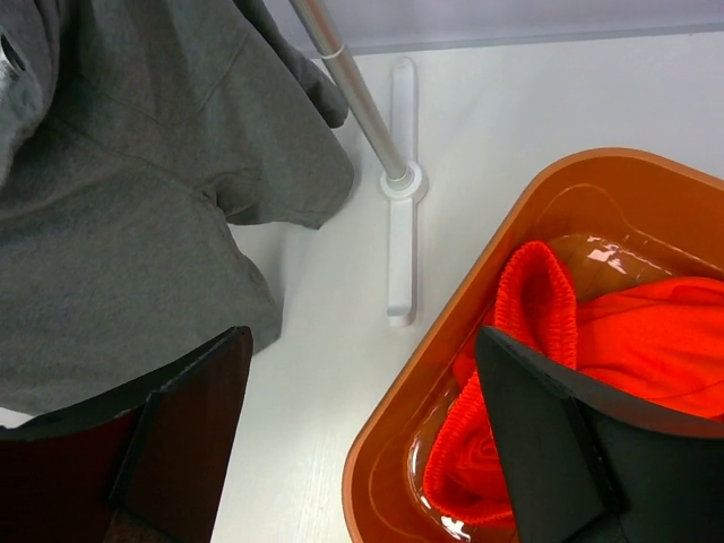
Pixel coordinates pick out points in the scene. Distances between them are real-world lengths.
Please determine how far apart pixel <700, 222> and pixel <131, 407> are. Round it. 17 in
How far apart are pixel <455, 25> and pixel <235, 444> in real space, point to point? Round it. 25 in
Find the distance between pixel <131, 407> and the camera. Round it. 3 in
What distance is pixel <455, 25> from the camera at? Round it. 24 in
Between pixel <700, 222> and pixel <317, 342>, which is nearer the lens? pixel <700, 222>
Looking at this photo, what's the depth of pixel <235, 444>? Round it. 22 in
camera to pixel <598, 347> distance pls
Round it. 15 in
